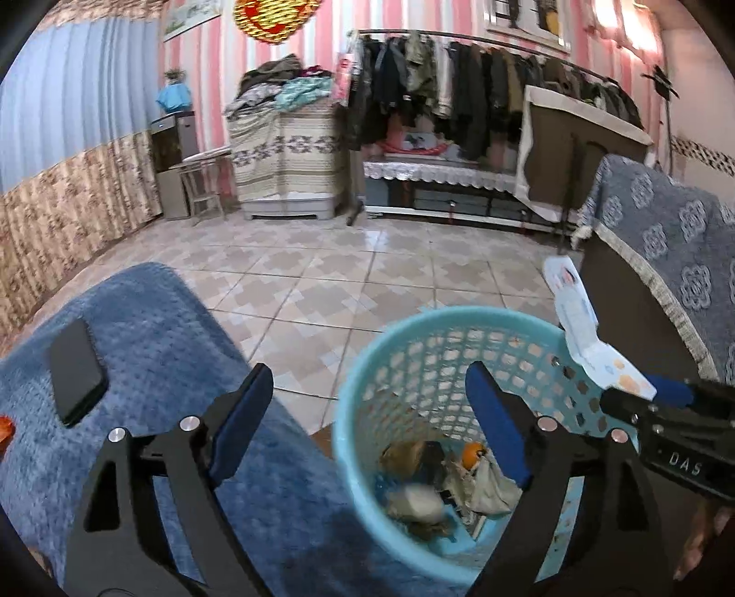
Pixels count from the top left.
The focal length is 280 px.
The distance between the lens and the blue blanket @ [161, 345] is 0.22 meters.
The camera is separated from the spot at pixel [306, 71] by 1.55 meters.
Of the turquoise laundry basket @ [368, 391] and the clothes rack @ [460, 92], the camera is closer to the turquoise laundry basket.
The estimated depth of the spot at pixel [525, 178] from the camera is 1.33 meters.
The distance from the camera to the tiled floor @ [345, 280] is 1.25 meters.
From where the picture was taken, the spot at pixel [549, 381] is about 0.24 meters away.
The spot at pixel [387, 163] sits 1.71 meters from the camera.
